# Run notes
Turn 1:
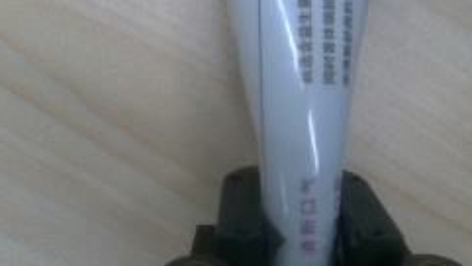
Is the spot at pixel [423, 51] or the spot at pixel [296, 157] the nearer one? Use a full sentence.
Of the spot at pixel [423, 51] and the spot at pixel [296, 157], the lower depth value goes to the spot at pixel [296, 157].
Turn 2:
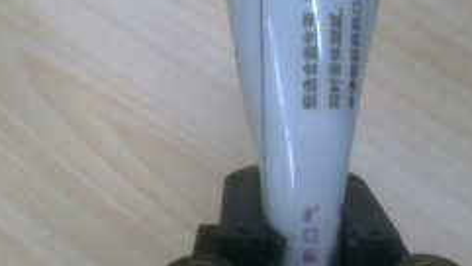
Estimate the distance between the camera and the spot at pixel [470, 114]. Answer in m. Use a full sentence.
The camera sees the spot at pixel [470, 114] at a depth of 0.180 m.
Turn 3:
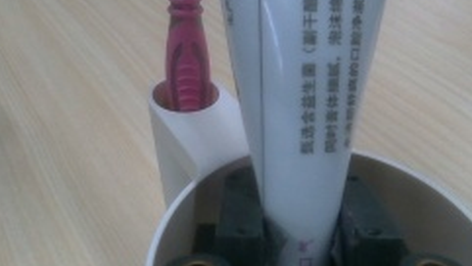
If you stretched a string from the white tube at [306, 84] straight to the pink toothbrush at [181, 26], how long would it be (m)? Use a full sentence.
distance from the white tube at [306, 84] to the pink toothbrush at [181, 26] is roughly 0.049 m
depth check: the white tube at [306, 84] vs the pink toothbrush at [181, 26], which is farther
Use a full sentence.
In this photo, of the white tube at [306, 84] and the pink toothbrush at [181, 26], the more distant one is the pink toothbrush.
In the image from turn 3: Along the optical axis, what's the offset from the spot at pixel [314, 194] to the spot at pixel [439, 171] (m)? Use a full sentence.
Along the viewing axis, the spot at pixel [439, 171] lies beyond the spot at pixel [314, 194] by 0.149 m.
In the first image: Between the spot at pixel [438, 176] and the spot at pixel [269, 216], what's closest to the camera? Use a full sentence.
Of the spot at pixel [438, 176] and the spot at pixel [269, 216], the shallower in depth is the spot at pixel [269, 216].
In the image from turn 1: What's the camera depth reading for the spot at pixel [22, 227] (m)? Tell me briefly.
The spot at pixel [22, 227] sits 0.113 m from the camera.
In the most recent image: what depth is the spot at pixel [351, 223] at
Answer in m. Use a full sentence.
Seen from the camera, the spot at pixel [351, 223] lies at a depth of 0.076 m.
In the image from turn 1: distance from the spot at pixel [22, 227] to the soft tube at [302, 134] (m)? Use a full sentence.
The vector from the spot at pixel [22, 227] to the soft tube at [302, 134] has a length of 0.084 m.
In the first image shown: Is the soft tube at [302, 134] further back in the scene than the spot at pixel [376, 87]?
no
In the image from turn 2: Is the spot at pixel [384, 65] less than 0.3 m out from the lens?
yes
